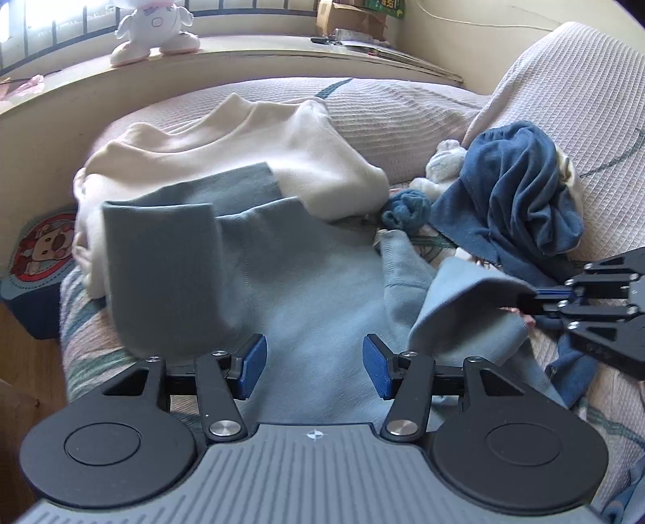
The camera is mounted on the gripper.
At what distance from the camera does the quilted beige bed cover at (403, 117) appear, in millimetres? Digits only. 426
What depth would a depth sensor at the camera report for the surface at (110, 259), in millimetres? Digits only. 167
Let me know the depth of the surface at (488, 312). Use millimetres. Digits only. 207
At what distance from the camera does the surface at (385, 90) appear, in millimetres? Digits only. 466
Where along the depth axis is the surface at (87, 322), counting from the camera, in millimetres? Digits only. 199
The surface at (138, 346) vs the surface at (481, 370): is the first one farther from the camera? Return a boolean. true
